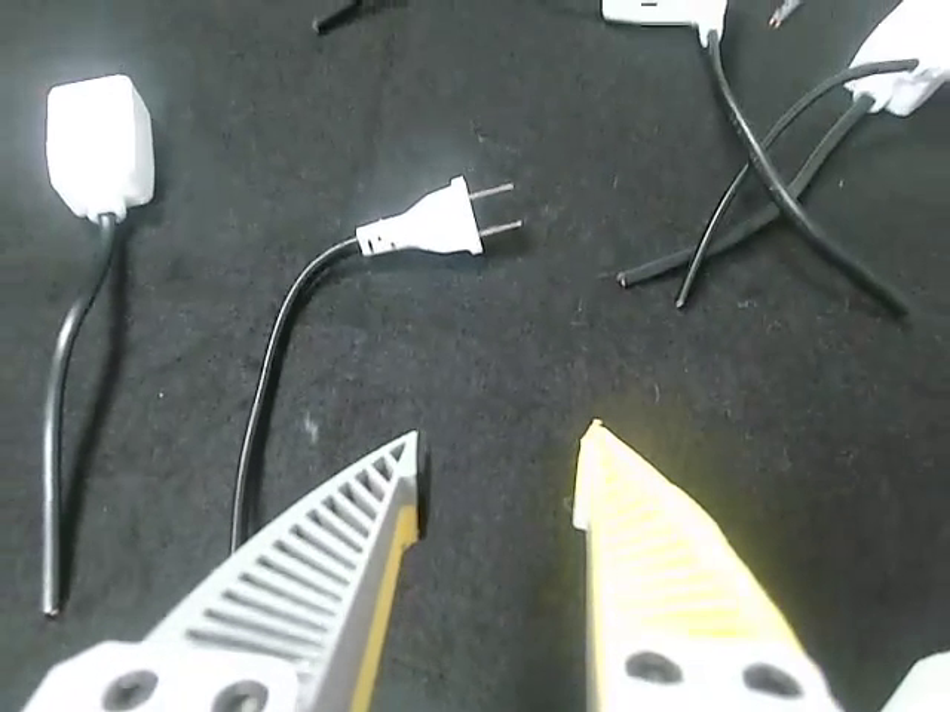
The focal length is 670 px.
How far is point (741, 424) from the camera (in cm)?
18.9
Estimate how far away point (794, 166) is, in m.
0.238
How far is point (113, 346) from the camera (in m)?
0.207
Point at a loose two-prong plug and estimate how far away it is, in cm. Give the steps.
Position in the image: (432, 230)
Edge pixels: (438, 189), (438, 253)
Size in the image = 253 - 189 = 64 px
Real size: about 2.0 cm
Distance = focal length * real size / size in the image = 670 * 2.0 / 64 = 20.9 cm
